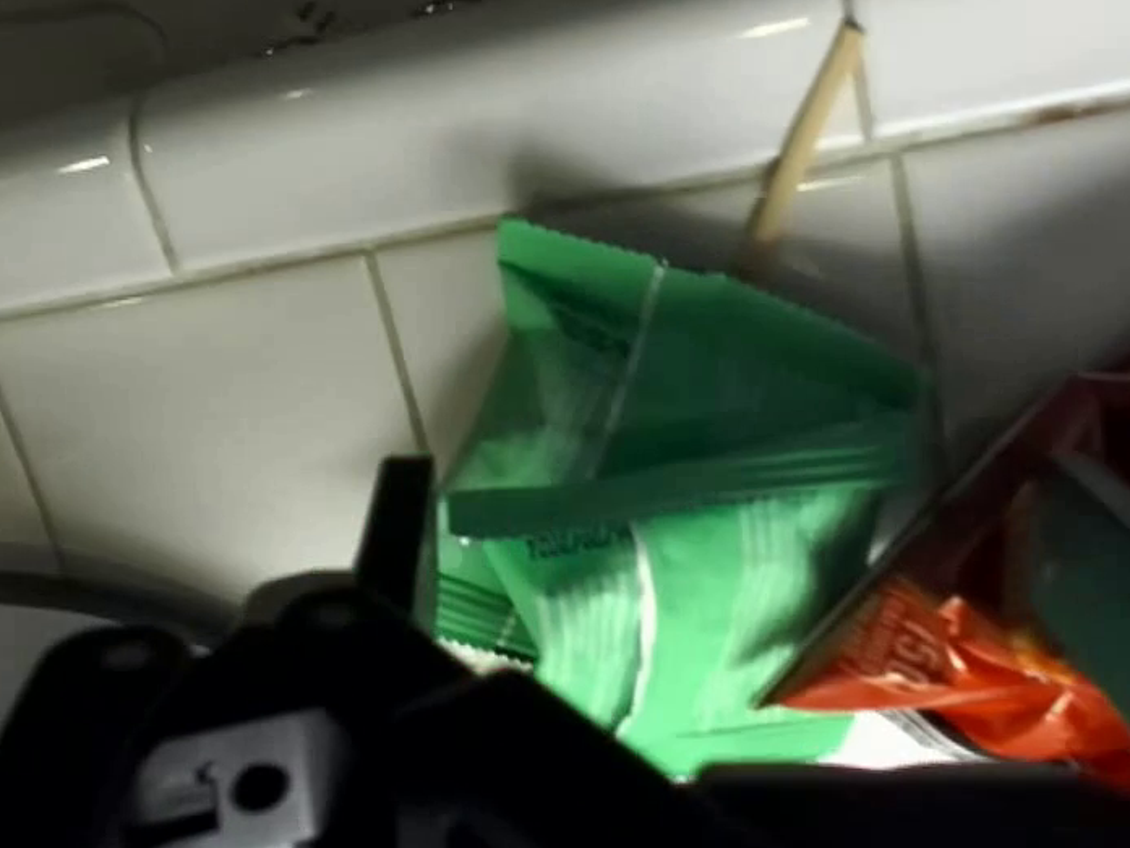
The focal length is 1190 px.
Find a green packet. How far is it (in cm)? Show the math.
Location: (683, 458)
Edge pixels: (458, 463), (863, 561)
Apparent size = sqrt((863 - 458)**2 + (561 - 463)**2) = 417 px
Actual size ~ 7.9 cm
Depth = focal length * actual size / apparent size = 1190 * 7.9 / 417 = 22.5 cm
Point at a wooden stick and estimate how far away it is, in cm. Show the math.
Location: (842, 57)
Edge pixels: (741, 278), (858, 32)
Apparent size = sqrt((858 - 741)**2 + (278 - 32)**2) = 272 px
Actual size ~ 5.0 cm
Depth = focal length * actual size / apparent size = 1190 * 5.0 / 272 = 21.9 cm
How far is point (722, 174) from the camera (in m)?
0.229
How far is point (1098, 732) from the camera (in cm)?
20.0
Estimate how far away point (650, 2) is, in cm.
22.3
